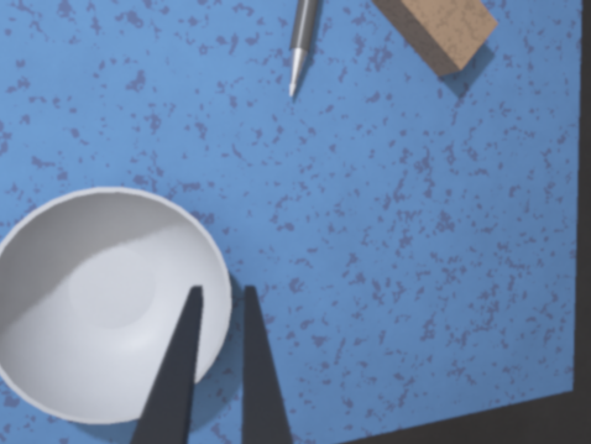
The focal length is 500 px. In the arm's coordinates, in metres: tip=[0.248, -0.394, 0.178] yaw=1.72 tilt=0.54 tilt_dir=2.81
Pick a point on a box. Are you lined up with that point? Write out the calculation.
Box: at (440, 29)
Where the gripper would land: (162, 221)
Offset right in the picture ≈ 0.217 m
Offset up in the picture ≈ 0.142 m
Picture right, in the arm's axes = (cos(yaw), sin(yaw)) = (cos(1.72), sin(1.72)) = (-0.149, 0.989)
Picture up, in the arm's axes = (-sin(yaw), cos(yaw)) = (-0.989, -0.149)
Move = offset right × picture right + offset up × picture up = 0.217 × (-0.149, 0.989) + 0.142 × (-0.989, -0.149) = (-0.173, 0.193) m
New position = tip + move = (0.248, -0.394) + (-0.173, 0.193) = (0.075, -0.201) m
Distance to move = √((-0.173)² + 0.193²) = 0.259 m
Lined up (within 0.02 m)? 0.259 ≥ 0.02, so no
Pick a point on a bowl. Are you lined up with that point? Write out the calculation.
Bowl: at (98, 301)
Where the gripper would land: (162, 221)
Offset right in the picture ≈ -0.046 m
Offset up in the picture ≈ -0.060 m
Picture right, in the arm's axes = (cos(yaw), sin(yaw)) = (cos(1.72), sin(1.72)) = (-0.149, 0.989)
Picture up, in the arm's axes = (-sin(yaw), cos(yaw)) = (-0.989, -0.149)
Move = offset right × picture right + offset up × picture up = -0.046 × (-0.149, 0.989) + (-0.060) × (-0.989, -0.149) = (0.066, -0.037) m
New position = tip + move = (0.248, -0.394) + (0.066, -0.037) = (0.314, -0.431) m
Distance to move = √(0.066² + (-0.037)²) = 0.076 m
Lined up (within 0.02 m)? 0.076 ≥ 0.02, so no
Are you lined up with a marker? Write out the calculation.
Marker: at (302, 37)
Where the gripper would land: (162, 221)
Offset right in the picture ≈ 0.108 m
Offset up in the picture ≈ 0.133 m
Picture right, in the arm's axes = (cos(yaw), sin(yaw)) = (cos(1.72), sin(1.72)) = (-0.149, 0.989)
Picture up, in the arm's axes = (-sin(yaw), cos(yaw)) = (-0.989, -0.149)
Move = offset right × picture right + offset up × picture up = 0.108 × (-0.149, 0.989) + 0.133 × (-0.989, -0.149) = (-0.148, 0.087) m
New position = tip + move = (0.248, -0.394) + (-0.148, 0.087) = (0.100, -0.307) m
Distance to move = √((-0.148)² + 0.087²) = 0.172 m
Lined up (within 0.02 m)? 0.172 ≥ 0.02, so no
